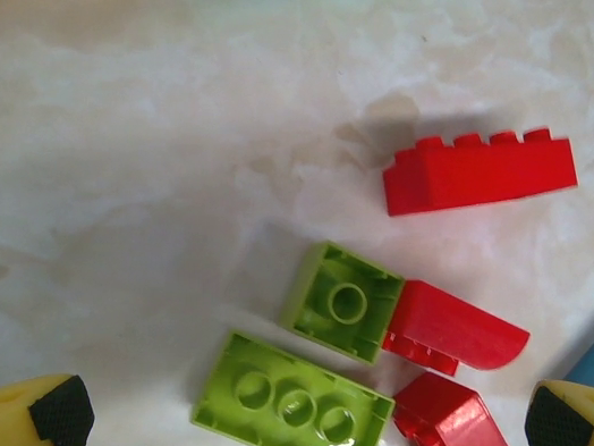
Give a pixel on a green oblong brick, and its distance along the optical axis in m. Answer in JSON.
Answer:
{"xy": [294, 407], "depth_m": 0.150}

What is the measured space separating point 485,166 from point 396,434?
106 millimetres

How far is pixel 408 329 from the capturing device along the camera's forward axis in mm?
140

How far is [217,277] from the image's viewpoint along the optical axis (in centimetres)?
15.8

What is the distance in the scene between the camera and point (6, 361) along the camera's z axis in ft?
0.453

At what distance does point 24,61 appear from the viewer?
0.150 metres

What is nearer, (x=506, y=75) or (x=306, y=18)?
(x=306, y=18)

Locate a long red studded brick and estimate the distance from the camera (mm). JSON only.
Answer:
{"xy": [482, 170], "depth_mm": 154}

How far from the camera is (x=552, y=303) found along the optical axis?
19.3 cm

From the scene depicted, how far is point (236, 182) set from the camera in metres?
0.164

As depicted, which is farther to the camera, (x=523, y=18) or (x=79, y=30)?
(x=523, y=18)

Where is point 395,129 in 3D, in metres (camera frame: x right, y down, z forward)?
(0.040, -0.038, 0.183)

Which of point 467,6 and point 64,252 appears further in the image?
point 467,6

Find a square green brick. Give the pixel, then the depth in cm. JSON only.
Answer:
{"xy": [342, 301], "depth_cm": 15.0}

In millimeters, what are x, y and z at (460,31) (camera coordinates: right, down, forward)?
(72, -84, 197)

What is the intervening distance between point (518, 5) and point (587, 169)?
8.3 cm

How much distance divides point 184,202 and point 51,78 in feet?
0.197

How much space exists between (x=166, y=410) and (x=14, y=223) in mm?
79

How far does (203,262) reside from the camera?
157 millimetres

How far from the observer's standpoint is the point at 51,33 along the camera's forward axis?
0.503ft
